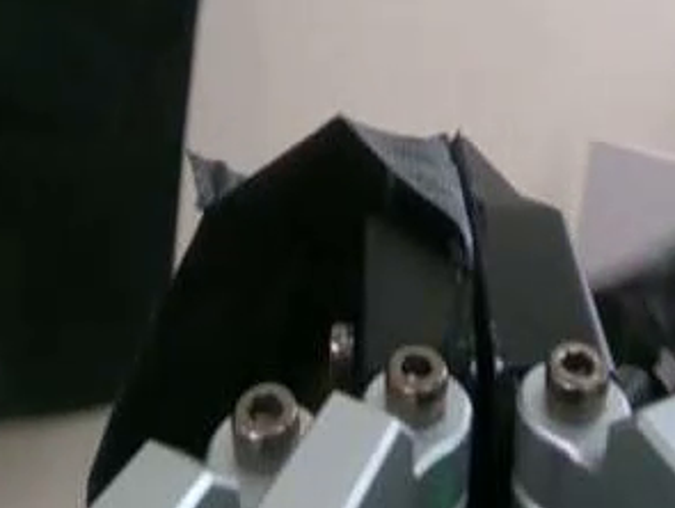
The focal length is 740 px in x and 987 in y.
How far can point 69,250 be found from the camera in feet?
1.394

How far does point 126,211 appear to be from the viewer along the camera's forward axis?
17.69 inches

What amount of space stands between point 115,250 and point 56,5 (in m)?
0.115

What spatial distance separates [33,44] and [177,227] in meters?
0.135

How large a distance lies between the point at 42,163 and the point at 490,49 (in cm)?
55.9

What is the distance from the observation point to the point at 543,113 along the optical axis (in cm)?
96.0

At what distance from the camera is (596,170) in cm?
105.8

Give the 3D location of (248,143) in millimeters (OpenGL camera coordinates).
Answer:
(-67, 64, -571)

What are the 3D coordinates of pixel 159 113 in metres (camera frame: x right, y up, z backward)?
(-0.107, 0.064, -0.450)

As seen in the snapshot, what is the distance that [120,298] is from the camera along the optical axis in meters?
0.458

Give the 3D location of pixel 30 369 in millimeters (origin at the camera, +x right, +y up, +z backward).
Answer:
(-168, -47, -423)

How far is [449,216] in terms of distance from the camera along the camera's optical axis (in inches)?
4.85

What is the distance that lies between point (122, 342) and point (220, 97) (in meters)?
0.153

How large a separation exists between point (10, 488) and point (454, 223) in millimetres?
419

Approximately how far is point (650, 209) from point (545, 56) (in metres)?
0.216

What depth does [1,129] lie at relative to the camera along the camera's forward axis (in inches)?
14.87

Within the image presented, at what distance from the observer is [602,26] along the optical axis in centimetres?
106.6

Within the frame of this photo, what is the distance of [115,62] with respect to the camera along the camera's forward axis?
42.1 centimetres
